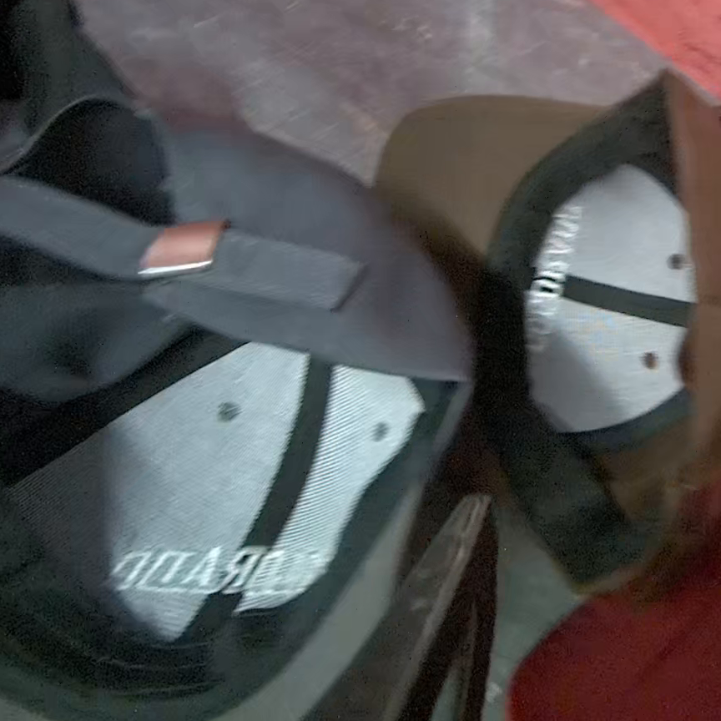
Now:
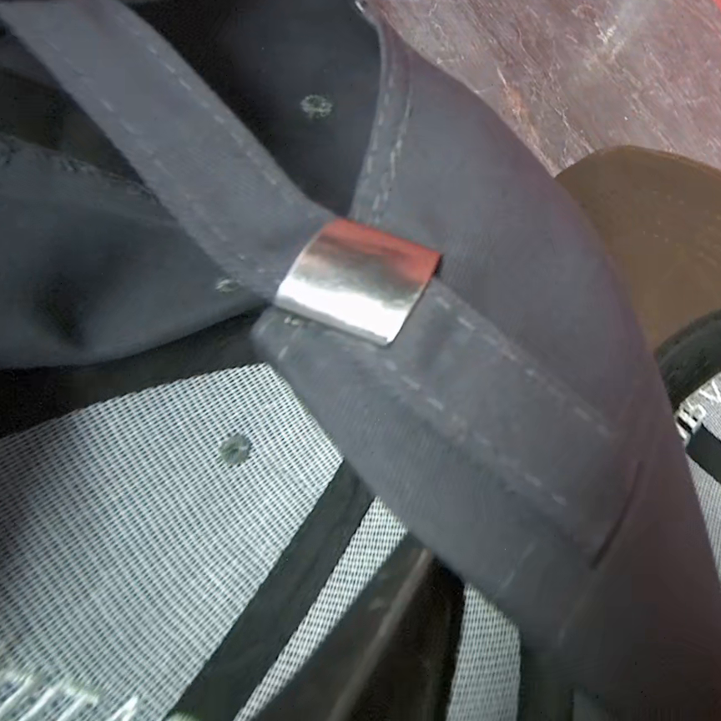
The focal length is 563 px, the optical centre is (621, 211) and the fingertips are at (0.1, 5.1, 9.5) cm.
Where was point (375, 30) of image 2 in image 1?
[150, 120]
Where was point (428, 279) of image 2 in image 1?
[221, 231]
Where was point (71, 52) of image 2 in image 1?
out of view
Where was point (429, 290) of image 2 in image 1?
[224, 236]
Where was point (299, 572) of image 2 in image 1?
[296, 458]
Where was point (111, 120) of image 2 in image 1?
[23, 235]
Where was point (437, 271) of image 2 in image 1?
[228, 226]
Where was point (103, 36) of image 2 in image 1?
[4, 197]
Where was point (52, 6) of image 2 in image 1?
out of view
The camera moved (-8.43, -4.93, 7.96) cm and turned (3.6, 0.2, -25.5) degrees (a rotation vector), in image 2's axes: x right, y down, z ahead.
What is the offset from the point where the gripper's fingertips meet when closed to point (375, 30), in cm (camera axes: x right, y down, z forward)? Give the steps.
Same point in image 1: (150, 120)
Lens distortion: small
Corrected for the turn = (150, 120) rotated by (-3.6, -0.2, 25.5) degrees = (232, -36)
Shift in x = 232 − 375 = -143 px
Pixels from centre = 232 − 621 = -389 px
Depth = (focal length × move right − pixels from centre × move ahead) ÷ shift = (563 × (-8.43) − (-389) × 7.96) ÷ (-143) = (-4746.09 − (-3096.44)) ÷ (-143) = -1649.65 ÷ (-143) = 11.5 cm
Right of the camera ≈ -5.0 cm
Down from the camera ≈ -3.4 cm
From the fingertips = (right, down, depth) − fingertips = (-5.0, -3.4, 11.5) − (0.1, 5.1, 9.5) = (-5.1, -8.5, 2.0) cm
Between the fingers? no
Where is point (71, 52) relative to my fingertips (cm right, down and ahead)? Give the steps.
Same point in image 1: out of view, so can't triangulate
Depth by eye ≈ 8.4 cm
Right of the camera ≈ -8.3 cm
Down from the camera ≈ -2.2 cm
From the fingertips = (right, down, depth) − fingertips = (-8.3, -2.2, 8.4) − (0.1, 5.1, 9.5) = (-8.4, -7.3, -1.1) cm
Between the fingers? no
